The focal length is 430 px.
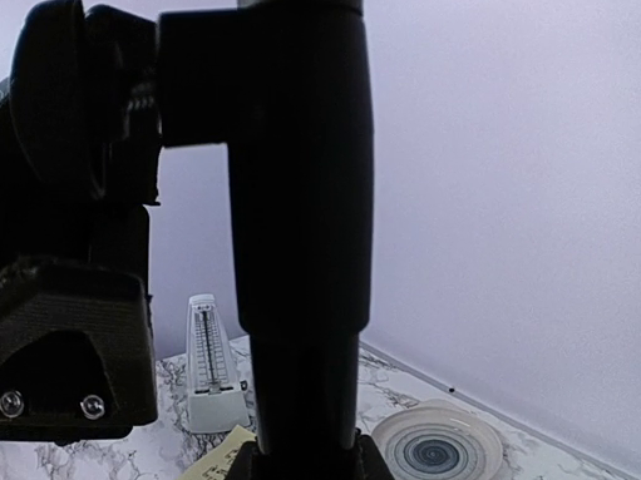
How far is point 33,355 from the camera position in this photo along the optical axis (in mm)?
87

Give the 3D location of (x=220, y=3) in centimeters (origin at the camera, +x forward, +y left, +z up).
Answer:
(78.4, 20.2, 49.0)

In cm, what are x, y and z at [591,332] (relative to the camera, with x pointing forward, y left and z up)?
(49.6, -36.6, -12.4)

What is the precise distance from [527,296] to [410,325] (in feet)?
0.842

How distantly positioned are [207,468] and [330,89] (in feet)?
1.893

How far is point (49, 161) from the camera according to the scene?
0.232 feet

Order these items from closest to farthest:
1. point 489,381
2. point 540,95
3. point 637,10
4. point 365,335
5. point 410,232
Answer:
point 637,10
point 540,95
point 489,381
point 410,232
point 365,335

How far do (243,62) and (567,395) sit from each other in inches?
25.66

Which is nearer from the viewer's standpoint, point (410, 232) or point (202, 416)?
point (202, 416)

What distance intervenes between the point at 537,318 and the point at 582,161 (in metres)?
0.232

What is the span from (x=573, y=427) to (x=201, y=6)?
3.263ft

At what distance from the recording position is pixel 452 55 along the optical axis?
1.981ft

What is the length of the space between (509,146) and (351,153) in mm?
569

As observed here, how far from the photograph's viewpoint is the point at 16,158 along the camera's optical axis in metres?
0.097

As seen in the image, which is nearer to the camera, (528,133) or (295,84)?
(295,84)

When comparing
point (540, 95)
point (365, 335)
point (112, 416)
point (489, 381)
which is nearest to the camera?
point (112, 416)

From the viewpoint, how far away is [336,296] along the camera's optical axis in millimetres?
72

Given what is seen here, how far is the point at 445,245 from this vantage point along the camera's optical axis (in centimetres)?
68.7

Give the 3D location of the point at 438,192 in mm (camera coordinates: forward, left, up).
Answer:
(681, -191, 77)

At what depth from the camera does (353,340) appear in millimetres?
77

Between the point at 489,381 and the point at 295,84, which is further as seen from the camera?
the point at 489,381

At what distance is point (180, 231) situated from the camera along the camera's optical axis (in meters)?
0.830

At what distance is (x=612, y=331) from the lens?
0.469 metres
